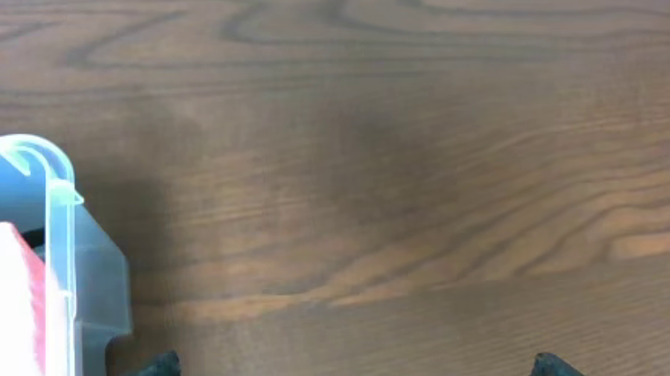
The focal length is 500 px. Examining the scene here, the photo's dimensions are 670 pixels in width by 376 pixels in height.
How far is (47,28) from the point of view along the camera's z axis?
0.456 m

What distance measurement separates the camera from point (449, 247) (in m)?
0.381

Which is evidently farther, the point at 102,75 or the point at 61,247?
the point at 102,75

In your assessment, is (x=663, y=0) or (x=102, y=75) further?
(x=663, y=0)

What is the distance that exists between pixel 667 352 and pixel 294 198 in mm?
306

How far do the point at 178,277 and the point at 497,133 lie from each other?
285 millimetres

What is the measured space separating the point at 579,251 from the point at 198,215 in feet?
0.987

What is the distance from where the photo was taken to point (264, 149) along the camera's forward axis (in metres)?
0.412

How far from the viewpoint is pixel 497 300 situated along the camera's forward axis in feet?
1.197

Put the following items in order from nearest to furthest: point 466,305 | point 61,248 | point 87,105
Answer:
point 61,248 < point 466,305 < point 87,105

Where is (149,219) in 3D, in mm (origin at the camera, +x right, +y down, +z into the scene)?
(-142, 25, 385)

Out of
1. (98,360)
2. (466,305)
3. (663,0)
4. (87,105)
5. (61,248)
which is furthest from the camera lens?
(663,0)

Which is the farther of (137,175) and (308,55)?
(308,55)

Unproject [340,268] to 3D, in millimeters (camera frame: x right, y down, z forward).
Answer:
(4, 61, 373)

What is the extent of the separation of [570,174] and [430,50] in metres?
0.166

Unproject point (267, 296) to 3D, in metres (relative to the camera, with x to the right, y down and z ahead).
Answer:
(-0.049, 0.080, 0.363)

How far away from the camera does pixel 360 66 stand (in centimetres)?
44.7

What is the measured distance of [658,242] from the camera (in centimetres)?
38.5

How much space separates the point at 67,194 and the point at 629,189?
16.20 inches

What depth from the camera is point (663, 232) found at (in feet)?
1.277

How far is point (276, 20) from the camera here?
1.530 feet

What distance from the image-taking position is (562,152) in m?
0.417

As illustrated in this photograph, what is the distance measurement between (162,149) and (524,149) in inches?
11.91
